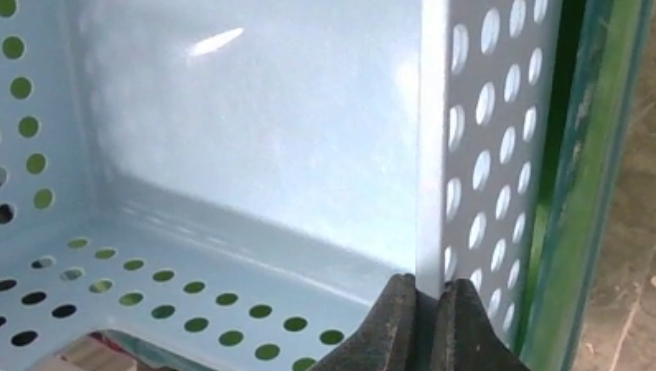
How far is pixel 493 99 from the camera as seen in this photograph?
0.142 meters

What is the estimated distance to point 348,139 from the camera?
230mm

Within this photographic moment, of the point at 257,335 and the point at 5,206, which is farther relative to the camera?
the point at 5,206

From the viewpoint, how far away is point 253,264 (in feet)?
0.890

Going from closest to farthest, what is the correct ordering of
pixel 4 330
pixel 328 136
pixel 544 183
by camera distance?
pixel 544 183
pixel 328 136
pixel 4 330

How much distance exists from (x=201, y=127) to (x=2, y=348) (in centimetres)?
9.5

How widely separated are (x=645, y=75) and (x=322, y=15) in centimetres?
11.5

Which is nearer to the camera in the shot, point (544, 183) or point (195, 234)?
point (544, 183)

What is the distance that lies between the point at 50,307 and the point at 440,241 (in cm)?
17.9

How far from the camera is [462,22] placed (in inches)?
4.77

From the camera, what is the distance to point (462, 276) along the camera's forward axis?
149 mm

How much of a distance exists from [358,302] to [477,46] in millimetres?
138

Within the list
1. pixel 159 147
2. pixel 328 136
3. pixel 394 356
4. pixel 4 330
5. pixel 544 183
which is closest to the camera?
pixel 394 356

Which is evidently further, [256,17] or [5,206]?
[5,206]

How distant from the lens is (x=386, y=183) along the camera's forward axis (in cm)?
22.7

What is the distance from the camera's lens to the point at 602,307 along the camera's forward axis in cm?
27.9

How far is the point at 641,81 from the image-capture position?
240 mm

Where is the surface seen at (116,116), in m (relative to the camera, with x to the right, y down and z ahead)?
(-0.077, -0.026, 0.290)

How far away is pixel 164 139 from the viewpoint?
0.914 ft

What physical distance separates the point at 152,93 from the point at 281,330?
0.323 feet

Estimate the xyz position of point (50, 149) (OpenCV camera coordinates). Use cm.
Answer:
(-10.2, -1.3, 29.4)

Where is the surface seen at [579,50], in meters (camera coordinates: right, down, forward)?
(0.062, -0.034, 0.170)

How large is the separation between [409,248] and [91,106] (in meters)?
0.141
